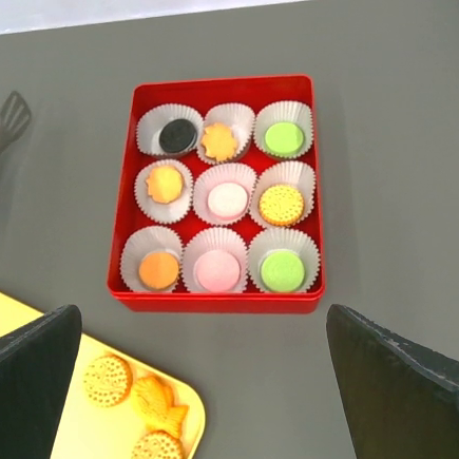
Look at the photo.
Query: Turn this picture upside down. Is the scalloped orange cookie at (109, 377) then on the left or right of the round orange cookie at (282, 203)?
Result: Right
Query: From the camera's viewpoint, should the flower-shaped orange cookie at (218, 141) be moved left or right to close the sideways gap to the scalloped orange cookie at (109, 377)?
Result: Left
